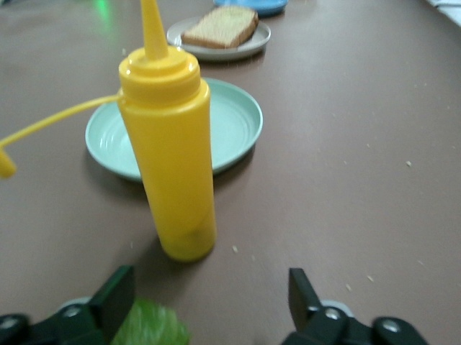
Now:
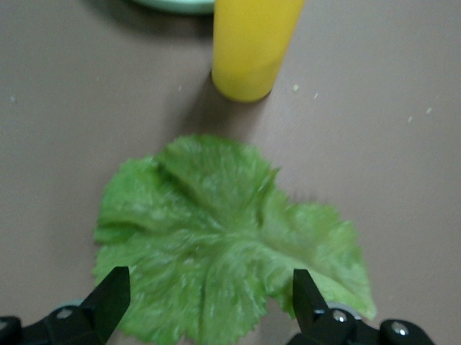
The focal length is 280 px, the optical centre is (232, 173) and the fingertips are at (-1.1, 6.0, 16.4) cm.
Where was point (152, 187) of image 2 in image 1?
out of view
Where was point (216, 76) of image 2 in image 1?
[159, 238]
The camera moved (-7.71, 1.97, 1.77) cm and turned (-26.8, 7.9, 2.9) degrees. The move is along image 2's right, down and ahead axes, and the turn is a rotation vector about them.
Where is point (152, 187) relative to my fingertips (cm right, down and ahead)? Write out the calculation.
Match in image 1: out of view, so can't triangulate
Depth ≈ 16.6 cm
Right of the camera = (x - centre x) * depth / focal length = (152 - 232) * 16.6 / 280 = -4.7 cm
Down from the camera = (y - centre y) * depth / focal length = (187 - 173) * 16.6 / 280 = 0.8 cm
From the fingertips = (right, down, depth) - fingertips = (-4.7, 0.8, 16.6) - (-1.1, 6.0, 16.4) = (-3.6, -5.2, 0.2) cm
Would closing now pinch that exact spot? no
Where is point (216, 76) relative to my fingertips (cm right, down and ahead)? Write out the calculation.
Match in image 1: (159, 238)
Lens distortion: small
Corrected for the turn = (159, 238) rotated by (26.8, -7.9, -2.9) degrees = (116, 109)
Parallax in x = 116 - 216 = -100 px
Pixels from centre = 116 - 232 = -116 px
Depth = (focal length * move right - pixels from centre * move ahead) / parallax = (280 * (-7.71) - (-116) * 1.77) / (-100) = (-2158.8 - (-205.32)) / (-100) = -1953.48 / (-100) = 19.5 cm
Right of the camera = (x - centre x) * depth / focal length = (216 - 232) * 19.5 / 280 = -1.1 cm
Down from the camera = (y - centre y) * depth / focal length = (76 - 173) * 19.5 / 280 = -6.8 cm
From the fingertips = (right, down, depth) - fingertips = (-1.1, -6.8, 19.5) - (-1.1, 6.0, 16.4) = (0.0, -12.8, 3.1) cm
Would closing now pinch that exact spot? no
